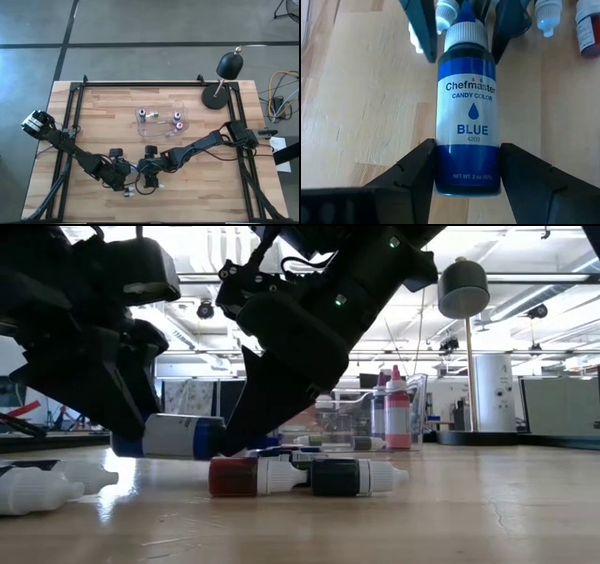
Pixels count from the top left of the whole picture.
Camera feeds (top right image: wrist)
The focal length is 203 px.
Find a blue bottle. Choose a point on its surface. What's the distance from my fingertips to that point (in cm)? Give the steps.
Where the fingertips would meet: at (470, 149), depth ≈ 11.0 cm
Blue bottle: at (467, 118), depth ≈ 9.7 cm
Ahead = object depth - fingertip depth = 9.7 - 11.0 = -1.3 cm
Right of the fingertips ≈ -0.2 cm
Down from the fingertips ≈ -1.7 cm
Distance = sqrt(ahead^2 + right^2 + down^2) = sqrt((-1.3)^2 + (-0.2)^2 + (-1.7)^2) = 2.1 cm
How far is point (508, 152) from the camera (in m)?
0.094
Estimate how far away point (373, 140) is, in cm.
15.4
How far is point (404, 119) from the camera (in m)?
0.156
